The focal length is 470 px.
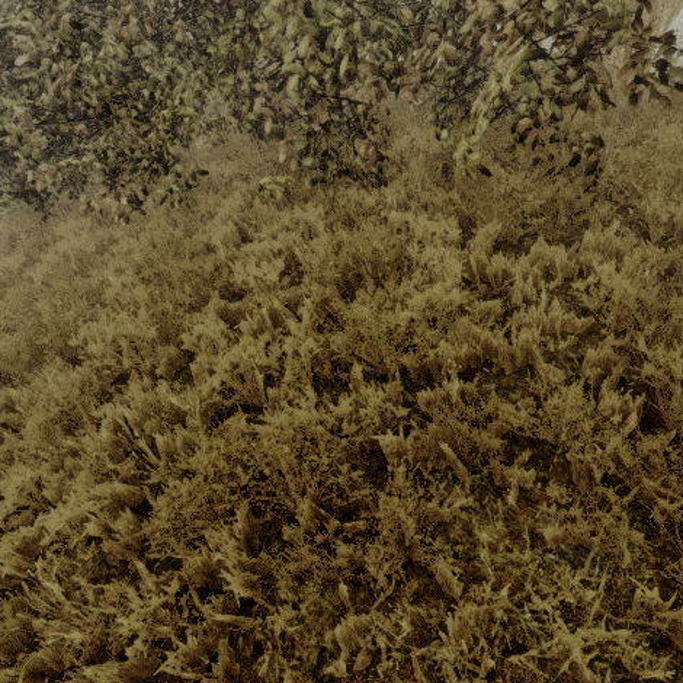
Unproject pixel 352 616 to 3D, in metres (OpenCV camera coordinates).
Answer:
(0.04, 1.38, 2.41)

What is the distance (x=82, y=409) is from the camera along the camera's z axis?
395 centimetres

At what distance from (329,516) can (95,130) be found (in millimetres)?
4665

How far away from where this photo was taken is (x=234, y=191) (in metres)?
6.51

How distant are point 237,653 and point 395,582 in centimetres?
98

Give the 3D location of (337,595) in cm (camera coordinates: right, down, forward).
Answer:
(-4, 145, 274)

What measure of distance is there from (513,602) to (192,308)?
12.4ft

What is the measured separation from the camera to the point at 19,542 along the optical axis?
3.23 m

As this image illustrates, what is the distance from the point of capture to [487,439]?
2645 mm

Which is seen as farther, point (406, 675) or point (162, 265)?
point (162, 265)

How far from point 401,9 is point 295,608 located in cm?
550

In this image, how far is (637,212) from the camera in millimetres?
4372

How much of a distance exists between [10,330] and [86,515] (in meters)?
3.38

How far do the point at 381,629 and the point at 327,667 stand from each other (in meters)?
0.34

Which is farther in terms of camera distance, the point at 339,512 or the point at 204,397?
the point at 204,397

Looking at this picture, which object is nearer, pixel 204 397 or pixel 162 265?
pixel 204 397

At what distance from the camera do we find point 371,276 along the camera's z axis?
4.16 m

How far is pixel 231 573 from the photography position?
2.81 metres

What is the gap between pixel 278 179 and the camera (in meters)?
5.54

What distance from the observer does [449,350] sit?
3413 mm

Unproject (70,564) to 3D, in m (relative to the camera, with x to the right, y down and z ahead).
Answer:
(-1.97, 1.61, 3.26)

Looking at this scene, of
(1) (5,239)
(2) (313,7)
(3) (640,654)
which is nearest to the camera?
(3) (640,654)

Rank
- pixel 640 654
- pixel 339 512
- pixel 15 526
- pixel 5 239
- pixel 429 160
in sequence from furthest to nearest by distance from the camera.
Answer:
pixel 5 239, pixel 429 160, pixel 15 526, pixel 339 512, pixel 640 654
